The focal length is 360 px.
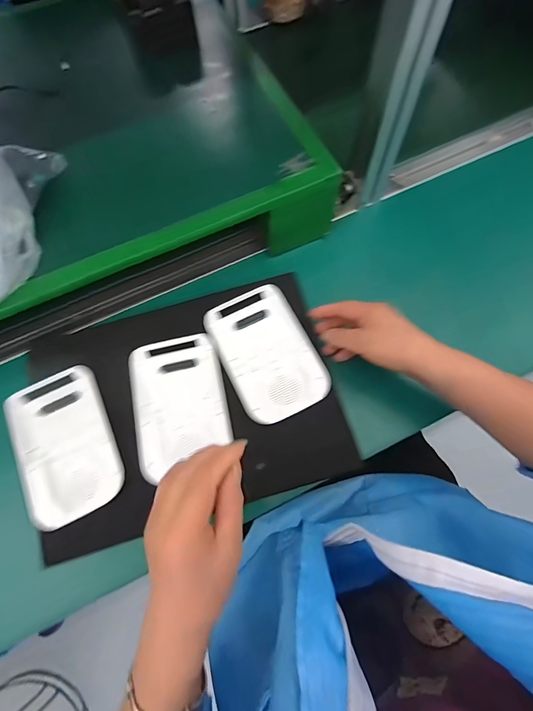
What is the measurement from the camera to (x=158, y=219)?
19.99 inches

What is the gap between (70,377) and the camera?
1.345ft

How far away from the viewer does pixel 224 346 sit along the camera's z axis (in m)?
0.42

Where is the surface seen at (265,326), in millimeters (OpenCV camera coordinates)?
(-1, -36, 440)

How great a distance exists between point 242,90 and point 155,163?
18.9 cm

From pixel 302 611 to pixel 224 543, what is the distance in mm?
66

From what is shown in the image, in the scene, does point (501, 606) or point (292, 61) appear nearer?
point (501, 606)

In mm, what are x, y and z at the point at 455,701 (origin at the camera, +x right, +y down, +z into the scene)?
(106, 194, 199)

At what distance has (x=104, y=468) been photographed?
0.39m

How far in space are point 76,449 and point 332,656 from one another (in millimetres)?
321

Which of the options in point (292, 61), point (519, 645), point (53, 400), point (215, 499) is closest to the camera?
point (519, 645)

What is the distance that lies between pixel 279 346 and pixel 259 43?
691mm

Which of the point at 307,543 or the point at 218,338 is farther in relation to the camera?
the point at 218,338

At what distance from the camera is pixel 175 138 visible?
0.52 meters

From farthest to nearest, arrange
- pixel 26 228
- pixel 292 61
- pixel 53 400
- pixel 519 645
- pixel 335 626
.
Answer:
pixel 292 61 > pixel 53 400 > pixel 26 228 > pixel 335 626 > pixel 519 645

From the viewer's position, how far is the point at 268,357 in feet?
1.40

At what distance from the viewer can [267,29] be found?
0.71 meters

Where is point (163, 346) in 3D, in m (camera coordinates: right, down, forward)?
(-0.125, -0.011, 0.429)

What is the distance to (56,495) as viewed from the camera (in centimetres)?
37.7

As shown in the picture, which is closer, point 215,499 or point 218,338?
point 215,499

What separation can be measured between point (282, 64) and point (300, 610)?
95.1 cm

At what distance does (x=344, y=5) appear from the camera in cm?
66.3

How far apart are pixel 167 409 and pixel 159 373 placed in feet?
0.14
